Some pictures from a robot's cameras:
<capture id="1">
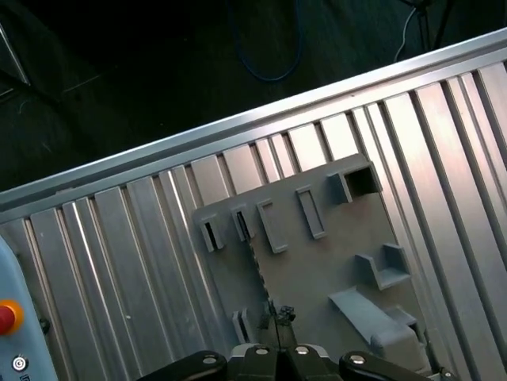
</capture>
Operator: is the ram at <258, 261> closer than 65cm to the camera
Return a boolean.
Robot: True
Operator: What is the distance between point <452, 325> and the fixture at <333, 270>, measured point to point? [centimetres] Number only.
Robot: 15.4
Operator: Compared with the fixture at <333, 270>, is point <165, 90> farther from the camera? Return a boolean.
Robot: True
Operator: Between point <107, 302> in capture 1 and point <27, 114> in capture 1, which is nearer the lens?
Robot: point <107, 302> in capture 1
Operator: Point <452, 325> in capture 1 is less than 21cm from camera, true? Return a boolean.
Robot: False
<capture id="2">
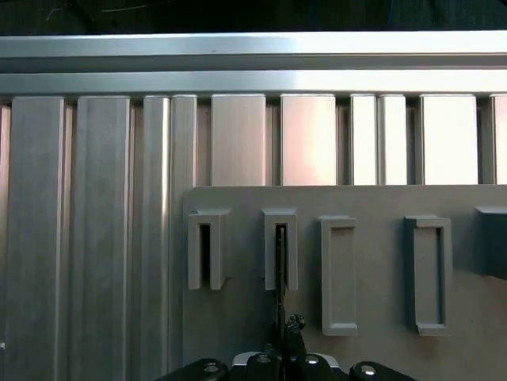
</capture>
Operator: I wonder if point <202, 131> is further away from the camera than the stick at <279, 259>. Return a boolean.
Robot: True
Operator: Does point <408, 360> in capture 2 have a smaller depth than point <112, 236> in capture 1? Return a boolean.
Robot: True
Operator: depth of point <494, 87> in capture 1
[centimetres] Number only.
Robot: 36.9
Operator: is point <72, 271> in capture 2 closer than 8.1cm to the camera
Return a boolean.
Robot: False
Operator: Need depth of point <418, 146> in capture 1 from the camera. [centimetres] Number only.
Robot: 36.5
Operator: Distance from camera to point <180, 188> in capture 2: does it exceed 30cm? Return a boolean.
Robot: False
